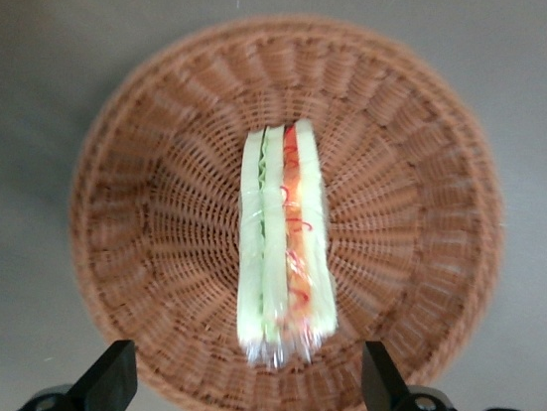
distance pixel <93, 256> and pixel <51, 326>
Give it in m. Tell me briefly.
Best guess: 0.114 m.
Along the viewing direction, how far away is pixel <404, 269>? Give it in m. Answer in a sentence.
It's 0.302 m away.
i need the depth for pixel <326, 2>
Give it in m. Answer in a sentence.
Its depth is about 0.290 m.
